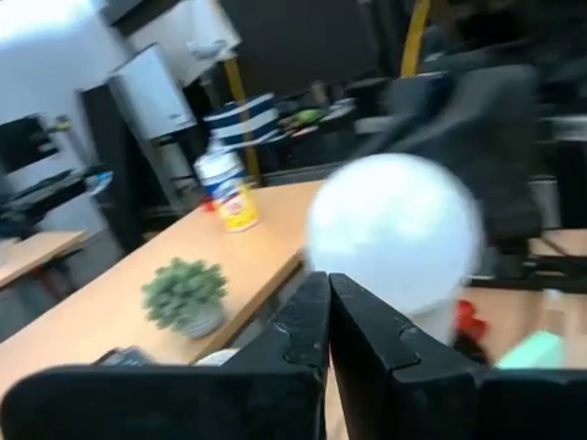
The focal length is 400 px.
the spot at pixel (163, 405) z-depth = 0.034 metres
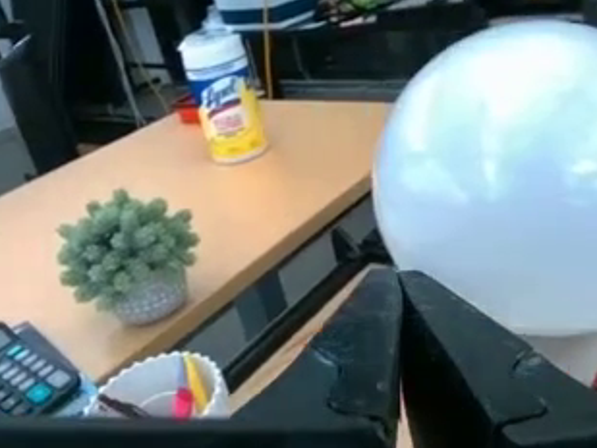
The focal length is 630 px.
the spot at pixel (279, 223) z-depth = 0.882 metres
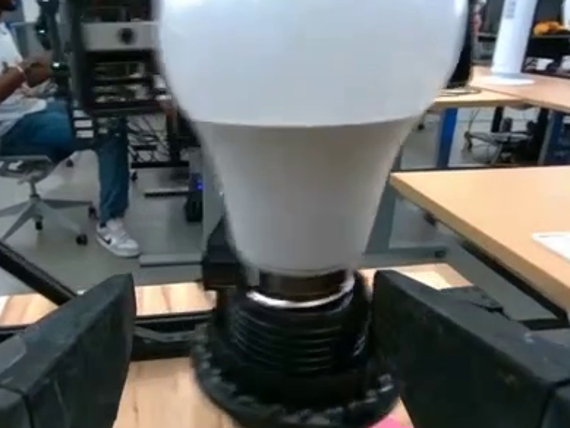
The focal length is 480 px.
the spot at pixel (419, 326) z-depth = 0.093 metres
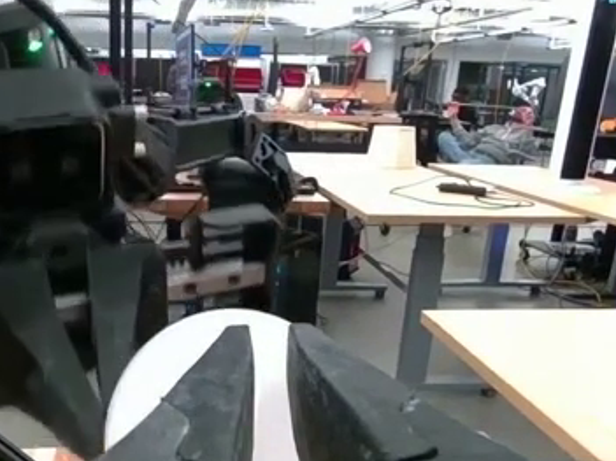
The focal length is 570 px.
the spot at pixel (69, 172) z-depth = 0.197 metres
